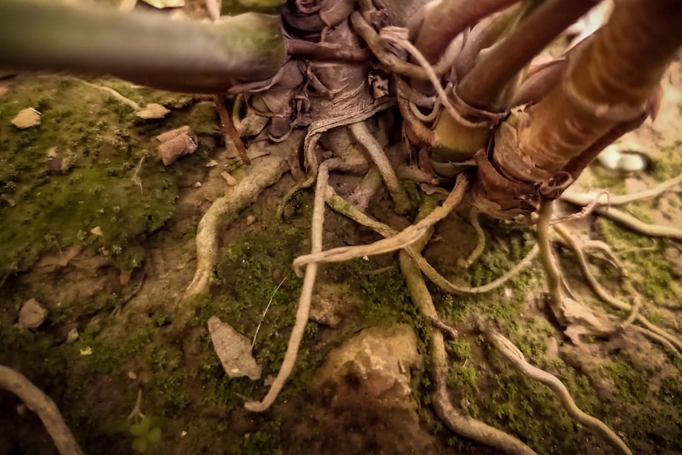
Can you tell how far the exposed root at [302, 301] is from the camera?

0.237m

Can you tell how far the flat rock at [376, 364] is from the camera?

0.245m

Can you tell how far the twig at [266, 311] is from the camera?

0.263m

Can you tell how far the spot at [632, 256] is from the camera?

0.329m

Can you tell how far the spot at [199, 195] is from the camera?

0.301m

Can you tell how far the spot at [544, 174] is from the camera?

0.237m

